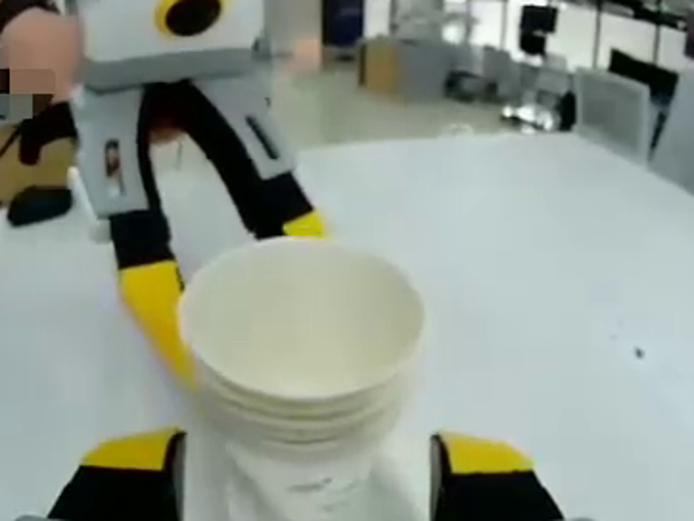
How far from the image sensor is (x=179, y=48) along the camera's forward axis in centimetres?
13.8

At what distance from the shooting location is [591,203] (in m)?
0.503

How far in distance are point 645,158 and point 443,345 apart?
1689mm

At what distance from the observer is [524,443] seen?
20.0 cm

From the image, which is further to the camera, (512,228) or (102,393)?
(512,228)

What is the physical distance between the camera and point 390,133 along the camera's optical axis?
3.417 m

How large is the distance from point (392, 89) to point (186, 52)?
16.185 feet

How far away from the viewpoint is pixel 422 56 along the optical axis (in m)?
4.411

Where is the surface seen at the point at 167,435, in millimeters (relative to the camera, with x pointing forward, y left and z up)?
(93, 46, -47)

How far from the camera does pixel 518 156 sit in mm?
654

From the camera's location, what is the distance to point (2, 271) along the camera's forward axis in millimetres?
301

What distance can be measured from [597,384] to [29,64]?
0.401 metres

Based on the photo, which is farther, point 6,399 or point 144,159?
point 6,399

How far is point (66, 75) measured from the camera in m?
0.148

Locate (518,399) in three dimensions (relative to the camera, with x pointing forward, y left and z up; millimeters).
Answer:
(227, -108, -85)

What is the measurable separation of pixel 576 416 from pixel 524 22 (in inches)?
184.64

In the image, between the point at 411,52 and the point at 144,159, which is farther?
the point at 411,52
